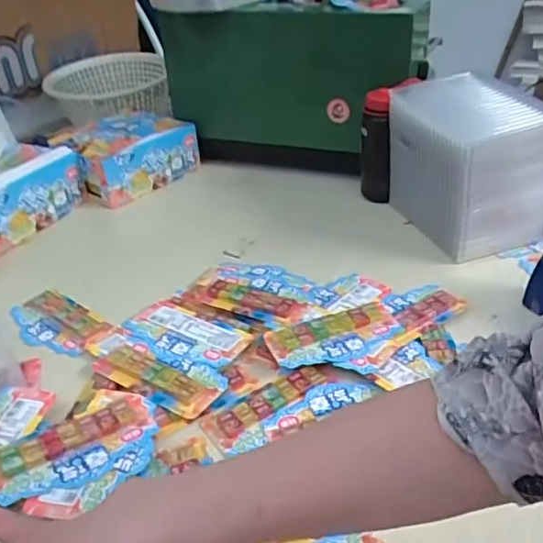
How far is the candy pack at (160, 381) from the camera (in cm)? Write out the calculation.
Edge pixels: (110, 350), (213, 402)
Actual span ≈ 12.2 cm
Span in the image = √((213 − 110)² + (402 − 350)²) = 115 px
Focal length ≈ 580 px
Depth = focal length × actual span ÷ span in the image = 580 × 12.2 ÷ 115 = 61.5 cm
